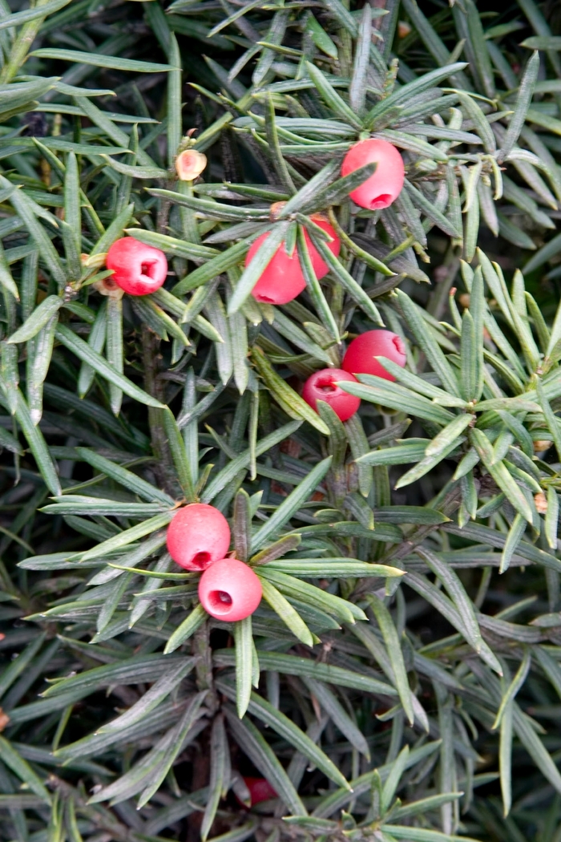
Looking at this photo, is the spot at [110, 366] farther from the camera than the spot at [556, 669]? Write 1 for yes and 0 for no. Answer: 0
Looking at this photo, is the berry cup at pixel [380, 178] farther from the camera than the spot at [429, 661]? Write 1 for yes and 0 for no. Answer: 0
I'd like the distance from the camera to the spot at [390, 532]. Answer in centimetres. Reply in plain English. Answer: The spot at [390, 532] appears at a camera distance of 20.7 cm.
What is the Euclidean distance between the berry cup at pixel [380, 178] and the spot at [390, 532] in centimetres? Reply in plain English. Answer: A string stretched from the berry cup at pixel [380, 178] to the spot at [390, 532] would measure 6.4 cm.
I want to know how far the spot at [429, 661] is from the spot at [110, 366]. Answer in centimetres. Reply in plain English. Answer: The segment joining the spot at [429, 661] and the spot at [110, 366] has a length of 9.5 cm.
